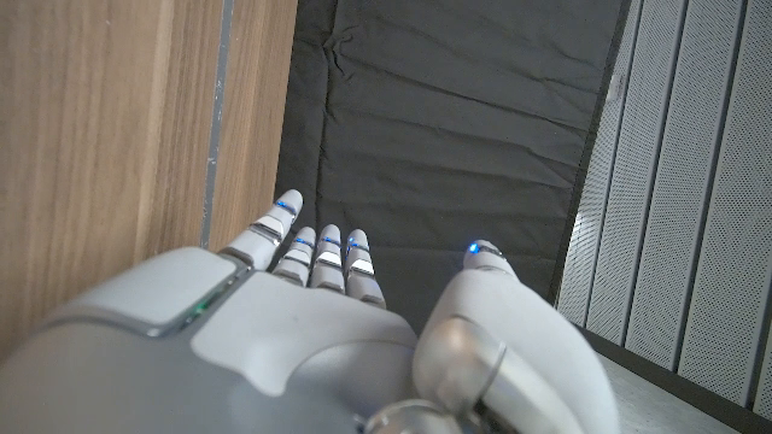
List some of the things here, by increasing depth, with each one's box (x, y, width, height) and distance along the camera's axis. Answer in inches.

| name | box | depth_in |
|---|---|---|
| wooden cabinet | [0, 0, 297, 359] | 5.9 |
| black fabric sheet | [276, 0, 348, 330] | 26.7 |
| perforated metal panel | [625, 0, 117, 370] | 45.0 |
| perforated metal panel | [586, 0, 98, 345] | 50.0 |
| perforated metal panel | [557, 0, 84, 327] | 59.8 |

